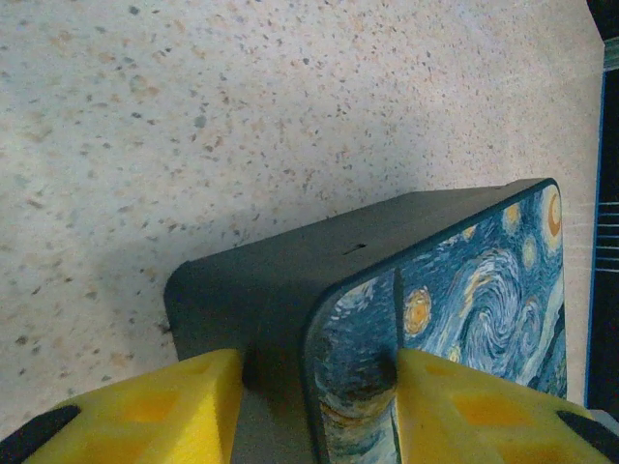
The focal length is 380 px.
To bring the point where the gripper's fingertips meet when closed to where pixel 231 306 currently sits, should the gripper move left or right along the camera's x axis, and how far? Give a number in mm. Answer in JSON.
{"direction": "left", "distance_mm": 20}

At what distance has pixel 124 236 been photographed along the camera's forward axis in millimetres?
119

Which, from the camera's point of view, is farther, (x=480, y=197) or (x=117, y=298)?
(x=480, y=197)

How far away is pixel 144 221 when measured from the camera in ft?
0.40

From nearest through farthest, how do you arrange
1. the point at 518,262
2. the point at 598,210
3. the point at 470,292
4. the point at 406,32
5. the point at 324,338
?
the point at 324,338 → the point at 470,292 → the point at 518,262 → the point at 406,32 → the point at 598,210

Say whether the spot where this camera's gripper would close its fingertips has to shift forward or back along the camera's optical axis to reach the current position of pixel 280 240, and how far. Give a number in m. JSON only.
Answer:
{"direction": "forward", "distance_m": 0.049}

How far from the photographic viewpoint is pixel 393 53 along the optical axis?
8.41 inches

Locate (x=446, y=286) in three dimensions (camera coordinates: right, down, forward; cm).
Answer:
(3.9, 1.6, 10.6)

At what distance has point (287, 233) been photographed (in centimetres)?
15.7

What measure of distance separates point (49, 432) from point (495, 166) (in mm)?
335

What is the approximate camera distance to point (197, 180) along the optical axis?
0.444 feet

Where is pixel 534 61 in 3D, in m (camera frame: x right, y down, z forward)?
(0.227, -0.172, 0.376)

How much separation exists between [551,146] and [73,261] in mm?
475

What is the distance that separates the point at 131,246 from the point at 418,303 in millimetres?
90

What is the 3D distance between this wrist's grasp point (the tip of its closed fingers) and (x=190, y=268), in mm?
55

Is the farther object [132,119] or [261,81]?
[261,81]

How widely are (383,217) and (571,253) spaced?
1.508 feet

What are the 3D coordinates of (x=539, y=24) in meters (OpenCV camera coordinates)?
(0.237, -0.214, 0.385)

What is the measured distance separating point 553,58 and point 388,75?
0.33 meters

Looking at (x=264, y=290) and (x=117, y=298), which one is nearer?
(x=264, y=290)

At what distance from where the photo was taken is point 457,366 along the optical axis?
0.259ft

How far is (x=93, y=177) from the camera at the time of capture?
11.3cm

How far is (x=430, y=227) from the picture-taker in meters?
0.11

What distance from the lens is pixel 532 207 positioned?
150mm

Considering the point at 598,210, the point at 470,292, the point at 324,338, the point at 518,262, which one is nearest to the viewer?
the point at 324,338

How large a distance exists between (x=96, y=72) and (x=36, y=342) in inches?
3.16

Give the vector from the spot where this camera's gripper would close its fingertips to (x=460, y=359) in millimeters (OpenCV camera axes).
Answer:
(45, 5, 22)
